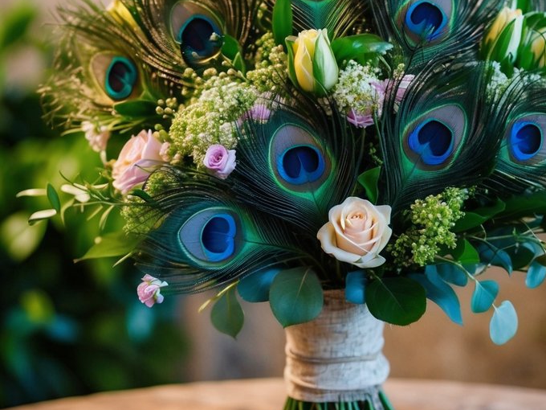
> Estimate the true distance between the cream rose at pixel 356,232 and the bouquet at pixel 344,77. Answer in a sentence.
From the cream rose at pixel 356,232 to the bouquet at pixel 344,77 it is 3.8 inches.
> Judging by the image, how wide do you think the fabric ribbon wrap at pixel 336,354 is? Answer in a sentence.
To fit around the fabric ribbon wrap at pixel 336,354, the fingers should spread 2.8 inches.
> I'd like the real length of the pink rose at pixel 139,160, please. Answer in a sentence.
From one end to the other, the pink rose at pixel 139,160 is roughly 1.7 inches.
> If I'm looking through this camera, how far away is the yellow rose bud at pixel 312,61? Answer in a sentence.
The distance from the camera to the yellow rose bud at pixel 312,61 is 34.0 inches.
